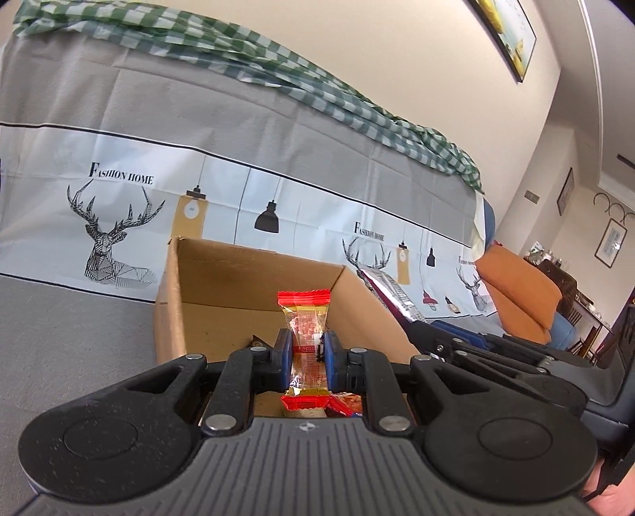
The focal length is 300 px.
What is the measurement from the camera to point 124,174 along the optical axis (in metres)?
0.43

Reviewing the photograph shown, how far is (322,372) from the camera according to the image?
143mm

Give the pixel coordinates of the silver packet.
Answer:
(391, 294)

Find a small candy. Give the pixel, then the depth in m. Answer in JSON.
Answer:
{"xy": [304, 349], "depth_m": 0.148}

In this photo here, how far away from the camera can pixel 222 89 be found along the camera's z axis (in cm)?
48.3

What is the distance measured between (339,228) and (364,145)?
23.2 cm

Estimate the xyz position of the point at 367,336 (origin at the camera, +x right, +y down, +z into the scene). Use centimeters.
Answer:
(8.7, 10.5, 42.7)

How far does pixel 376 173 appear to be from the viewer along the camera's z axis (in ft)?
2.52

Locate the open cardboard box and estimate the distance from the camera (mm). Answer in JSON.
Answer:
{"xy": [254, 278], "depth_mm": 419}

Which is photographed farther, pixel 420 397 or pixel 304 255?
pixel 304 255

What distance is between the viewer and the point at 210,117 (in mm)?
494

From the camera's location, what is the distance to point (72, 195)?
373mm

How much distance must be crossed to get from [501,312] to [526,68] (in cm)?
139.8

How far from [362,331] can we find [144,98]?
1.814 feet

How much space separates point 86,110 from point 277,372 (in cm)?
54.9

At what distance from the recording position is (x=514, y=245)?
2569 millimetres

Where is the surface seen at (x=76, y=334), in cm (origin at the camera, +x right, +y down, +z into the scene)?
(-28.7, 8.4, 27.3)

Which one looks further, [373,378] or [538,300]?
[538,300]

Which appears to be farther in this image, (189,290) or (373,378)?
(189,290)

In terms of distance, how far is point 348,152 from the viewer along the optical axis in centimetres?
69.9
